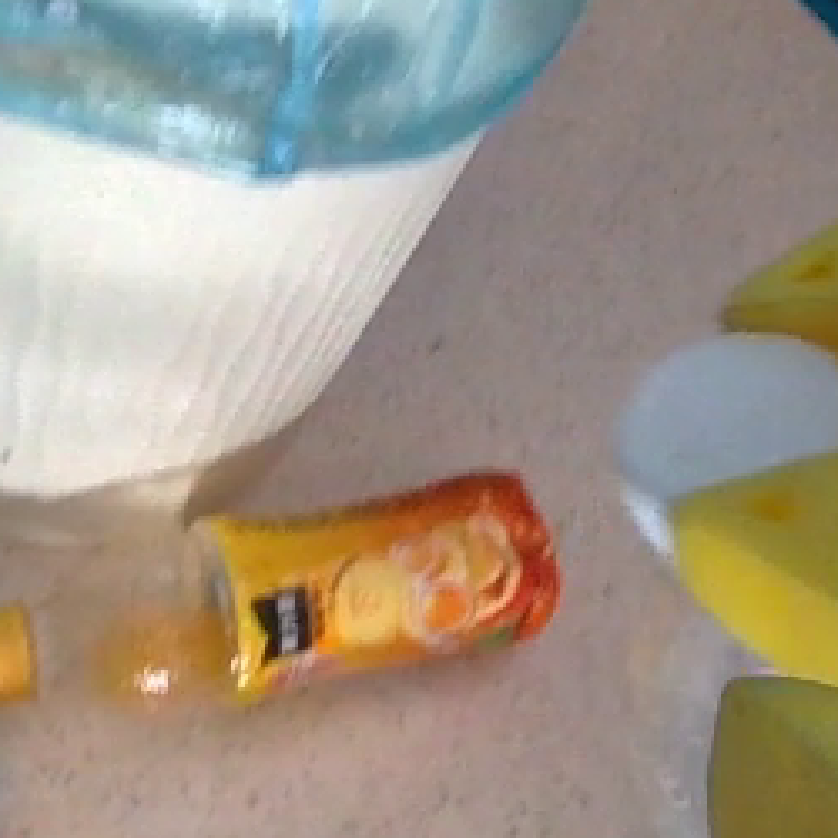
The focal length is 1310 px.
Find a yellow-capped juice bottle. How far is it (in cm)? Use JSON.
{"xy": [232, 608], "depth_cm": 41.6}
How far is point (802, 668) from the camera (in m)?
0.141
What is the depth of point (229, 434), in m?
0.438
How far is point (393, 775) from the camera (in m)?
0.457
